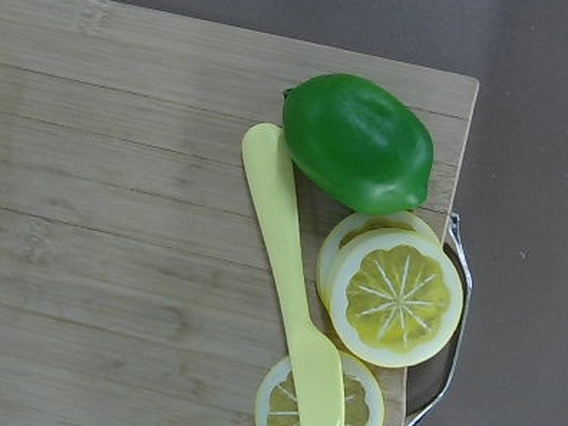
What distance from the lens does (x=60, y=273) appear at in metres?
0.321

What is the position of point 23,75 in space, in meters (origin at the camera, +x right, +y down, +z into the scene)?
(-0.125, -0.066, 0.328)

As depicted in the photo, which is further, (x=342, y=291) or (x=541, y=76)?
(x=541, y=76)

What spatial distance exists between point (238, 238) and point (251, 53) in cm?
8.8

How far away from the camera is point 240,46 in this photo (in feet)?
1.040

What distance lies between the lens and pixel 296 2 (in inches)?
12.92

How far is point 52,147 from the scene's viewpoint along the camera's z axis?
32.4cm

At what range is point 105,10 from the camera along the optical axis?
0.325 meters

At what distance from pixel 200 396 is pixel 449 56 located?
20.1 centimetres

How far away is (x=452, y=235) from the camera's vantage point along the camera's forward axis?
306 millimetres

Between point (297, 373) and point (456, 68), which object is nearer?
point (297, 373)

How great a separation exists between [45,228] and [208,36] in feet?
0.393

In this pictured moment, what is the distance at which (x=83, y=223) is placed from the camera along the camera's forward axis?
0.321m

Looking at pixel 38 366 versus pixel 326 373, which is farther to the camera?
pixel 38 366

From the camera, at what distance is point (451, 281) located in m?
0.284

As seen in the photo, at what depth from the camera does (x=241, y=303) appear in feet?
1.018

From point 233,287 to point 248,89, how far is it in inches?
3.68

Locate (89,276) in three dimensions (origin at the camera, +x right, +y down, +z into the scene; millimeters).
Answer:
(-92, 30, 319)

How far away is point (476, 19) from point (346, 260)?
135mm

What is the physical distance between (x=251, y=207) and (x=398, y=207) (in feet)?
0.241

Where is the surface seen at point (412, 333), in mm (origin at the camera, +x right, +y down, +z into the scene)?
(56, 52, 284)
